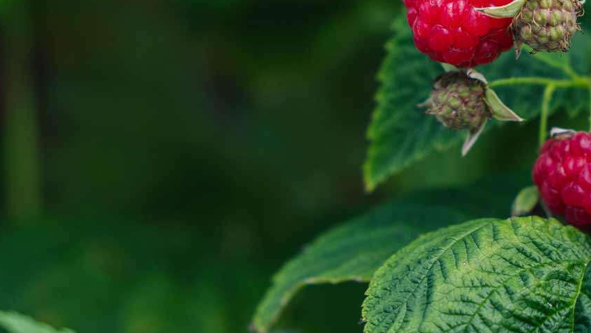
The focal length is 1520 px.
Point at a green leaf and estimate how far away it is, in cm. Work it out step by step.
Position in the image: (351, 253)
Edges: (253, 320), (458, 210)
Size in pixels = √((458 − 253)² + (320 − 210)²) = 233 px
True size ≈ 4.1 cm
Depth = focal length × true size ÷ size in pixels = 1520 × 4.1 ÷ 233 = 26.7 cm
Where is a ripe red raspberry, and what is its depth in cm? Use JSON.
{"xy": [456, 4], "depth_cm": 23.2}
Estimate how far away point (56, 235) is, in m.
0.377
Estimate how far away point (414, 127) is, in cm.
26.8
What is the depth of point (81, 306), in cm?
35.6
